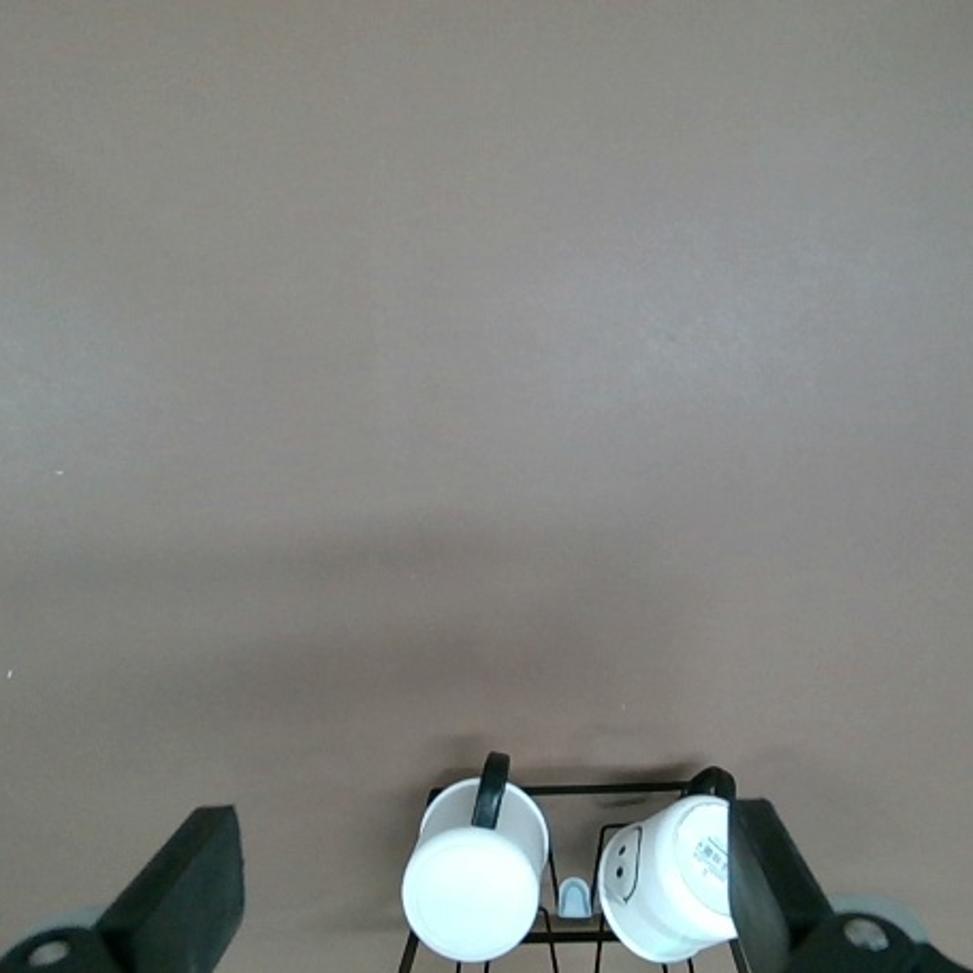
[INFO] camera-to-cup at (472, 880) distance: 0.522 meters
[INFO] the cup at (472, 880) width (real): 0.083 meters
